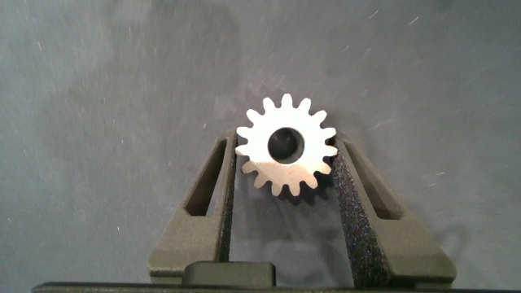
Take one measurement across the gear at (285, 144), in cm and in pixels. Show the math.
True size ≈ 3.9 cm
Edges: (284, 183), (288, 93)
Size in the image = √((288 − 284)² + (183 − 93)²) = 90 px
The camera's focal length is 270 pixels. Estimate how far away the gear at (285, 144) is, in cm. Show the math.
Distance from the camera = focal length × true size ÷ size in the image = 270 × 3.9 ÷ 90 = 11.7 cm
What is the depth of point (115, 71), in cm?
13.9
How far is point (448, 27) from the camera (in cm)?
13.8
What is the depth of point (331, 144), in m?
0.129
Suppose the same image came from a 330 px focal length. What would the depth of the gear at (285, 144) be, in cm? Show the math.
Distance from the camera = focal length × true size ÷ size in the image = 330 × 3.9 ÷ 90 = 14.3 cm
